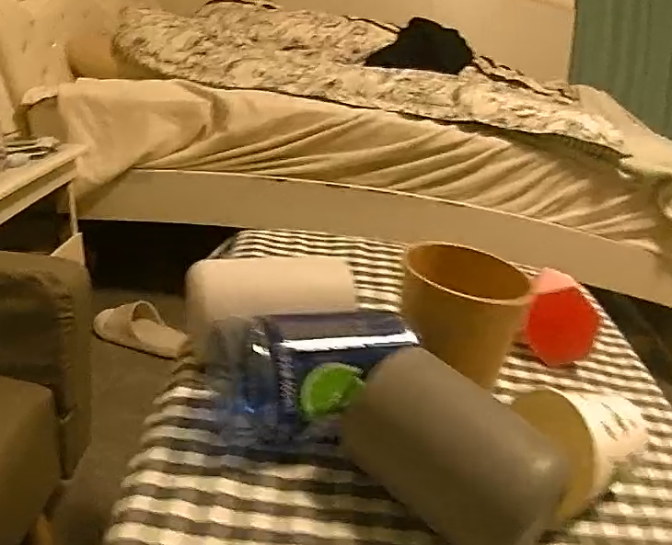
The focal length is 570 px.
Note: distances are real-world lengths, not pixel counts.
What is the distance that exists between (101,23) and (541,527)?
6.330 feet

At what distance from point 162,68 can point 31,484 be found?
121.3cm

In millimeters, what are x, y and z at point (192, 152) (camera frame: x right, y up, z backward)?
(-329, 302, -1329)

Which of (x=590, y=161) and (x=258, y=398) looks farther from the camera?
(x=590, y=161)

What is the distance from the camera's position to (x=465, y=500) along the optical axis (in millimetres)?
225

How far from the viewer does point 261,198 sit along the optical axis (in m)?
1.333

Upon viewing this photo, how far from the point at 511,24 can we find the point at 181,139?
201.6 cm

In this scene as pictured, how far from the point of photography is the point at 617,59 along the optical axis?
8.560 ft

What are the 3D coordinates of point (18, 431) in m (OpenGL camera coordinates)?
(-0.371, -0.176, -0.571)

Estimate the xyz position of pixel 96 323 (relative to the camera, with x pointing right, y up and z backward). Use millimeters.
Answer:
(-581, -112, -1294)

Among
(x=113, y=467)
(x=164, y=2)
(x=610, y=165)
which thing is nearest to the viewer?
(x=113, y=467)

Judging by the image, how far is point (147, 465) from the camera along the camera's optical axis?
26.9 cm

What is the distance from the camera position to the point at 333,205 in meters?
1.341

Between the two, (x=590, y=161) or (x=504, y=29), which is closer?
(x=590, y=161)

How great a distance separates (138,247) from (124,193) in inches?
13.44

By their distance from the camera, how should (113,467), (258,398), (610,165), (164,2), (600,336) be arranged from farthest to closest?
(164,2), (610,165), (113,467), (600,336), (258,398)

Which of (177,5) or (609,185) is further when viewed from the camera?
(177,5)

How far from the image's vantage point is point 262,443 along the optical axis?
287 millimetres

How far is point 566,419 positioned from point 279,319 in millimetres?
158

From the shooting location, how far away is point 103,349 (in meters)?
1.240

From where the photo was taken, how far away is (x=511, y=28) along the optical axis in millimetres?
2580

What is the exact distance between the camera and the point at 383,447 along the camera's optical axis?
25.4cm

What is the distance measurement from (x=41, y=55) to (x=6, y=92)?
19.3 centimetres
